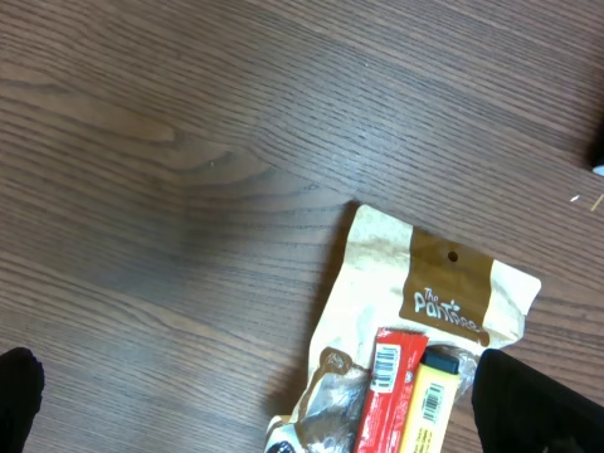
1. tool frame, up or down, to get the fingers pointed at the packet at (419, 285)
down
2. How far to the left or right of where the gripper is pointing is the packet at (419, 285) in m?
0.110 right
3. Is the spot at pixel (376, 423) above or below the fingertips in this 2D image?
below
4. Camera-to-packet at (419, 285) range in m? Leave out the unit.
0.263
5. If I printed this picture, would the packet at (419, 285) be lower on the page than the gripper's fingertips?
no
